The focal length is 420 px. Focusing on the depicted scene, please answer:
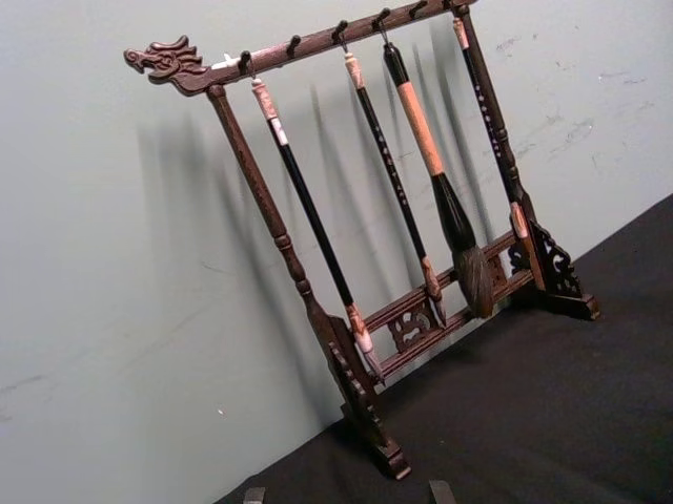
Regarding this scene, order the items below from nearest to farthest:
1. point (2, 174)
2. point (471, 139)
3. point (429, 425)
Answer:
1. point (2, 174)
2. point (429, 425)
3. point (471, 139)

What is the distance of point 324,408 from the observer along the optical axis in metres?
0.424

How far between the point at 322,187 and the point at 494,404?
0.881ft

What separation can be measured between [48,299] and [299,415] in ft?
0.806

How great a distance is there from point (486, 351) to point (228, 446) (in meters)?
0.280

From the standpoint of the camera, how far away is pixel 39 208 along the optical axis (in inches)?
12.16

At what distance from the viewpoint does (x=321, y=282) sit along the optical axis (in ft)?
1.398

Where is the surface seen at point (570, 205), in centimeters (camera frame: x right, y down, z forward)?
(32.4, -5.7, 57.5)

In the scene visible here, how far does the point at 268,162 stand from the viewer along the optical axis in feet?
1.273

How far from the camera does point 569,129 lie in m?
0.551

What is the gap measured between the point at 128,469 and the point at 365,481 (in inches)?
8.40

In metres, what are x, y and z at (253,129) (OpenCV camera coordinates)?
(-0.078, -0.107, 0.381)

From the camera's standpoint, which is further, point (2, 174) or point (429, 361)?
point (429, 361)

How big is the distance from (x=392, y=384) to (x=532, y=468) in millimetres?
153

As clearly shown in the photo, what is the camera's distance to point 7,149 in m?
0.295

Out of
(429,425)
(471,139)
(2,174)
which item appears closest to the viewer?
(2,174)

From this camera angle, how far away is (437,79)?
45.7 centimetres

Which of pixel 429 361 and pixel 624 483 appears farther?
pixel 429 361

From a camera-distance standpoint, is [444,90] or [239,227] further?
[444,90]

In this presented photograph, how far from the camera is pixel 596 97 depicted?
0.552m

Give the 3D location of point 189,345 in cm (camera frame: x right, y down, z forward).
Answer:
(-13.1, 8.9, 36.5)

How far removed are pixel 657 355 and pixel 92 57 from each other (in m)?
0.540

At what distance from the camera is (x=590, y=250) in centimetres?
54.7
